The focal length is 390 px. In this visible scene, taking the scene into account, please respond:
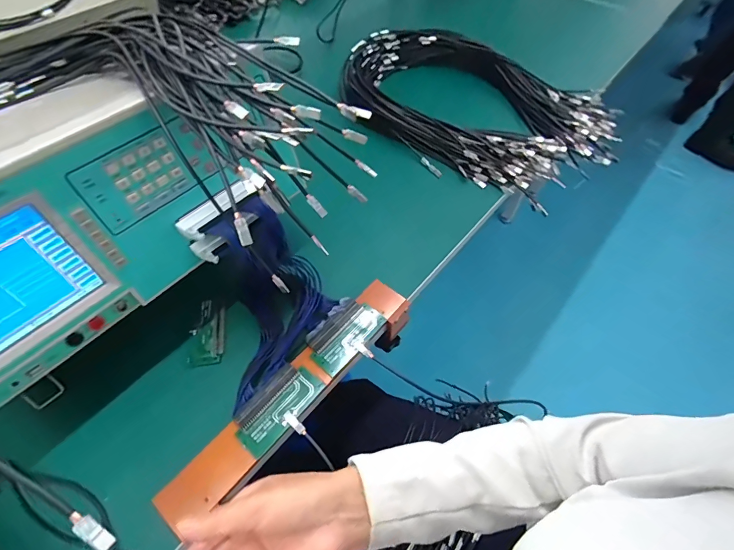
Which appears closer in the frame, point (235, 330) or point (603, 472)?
point (603, 472)

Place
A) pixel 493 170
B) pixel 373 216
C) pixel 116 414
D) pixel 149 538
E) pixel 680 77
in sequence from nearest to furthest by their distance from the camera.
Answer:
pixel 149 538, pixel 116 414, pixel 493 170, pixel 373 216, pixel 680 77

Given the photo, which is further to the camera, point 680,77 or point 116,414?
point 680,77

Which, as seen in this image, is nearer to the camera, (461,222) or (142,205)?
(142,205)

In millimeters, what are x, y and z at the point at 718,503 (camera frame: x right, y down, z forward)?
(181, 118, 200)

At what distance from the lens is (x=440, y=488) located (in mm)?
308

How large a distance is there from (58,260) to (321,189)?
0.455m

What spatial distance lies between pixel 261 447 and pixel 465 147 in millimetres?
539

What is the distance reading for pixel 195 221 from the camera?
1.263 feet

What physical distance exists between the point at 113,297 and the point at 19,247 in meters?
0.087

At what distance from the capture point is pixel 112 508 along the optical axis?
0.375 meters

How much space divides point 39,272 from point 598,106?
0.887 m

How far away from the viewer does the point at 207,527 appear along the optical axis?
0.273 meters

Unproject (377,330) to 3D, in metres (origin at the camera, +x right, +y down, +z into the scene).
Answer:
(0.012, 0.068, 0.475)

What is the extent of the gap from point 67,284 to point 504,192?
580 mm

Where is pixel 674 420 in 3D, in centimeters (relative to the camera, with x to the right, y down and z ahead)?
(24.1, 11.4, 30.4)

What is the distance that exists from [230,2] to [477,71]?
2.087 ft

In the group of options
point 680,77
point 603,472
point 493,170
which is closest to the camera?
point 603,472

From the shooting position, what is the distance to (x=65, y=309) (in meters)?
0.356

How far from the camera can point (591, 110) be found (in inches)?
28.56

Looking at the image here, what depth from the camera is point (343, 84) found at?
740 mm

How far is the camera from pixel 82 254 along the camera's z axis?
1.142 ft

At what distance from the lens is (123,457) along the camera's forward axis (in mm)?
401
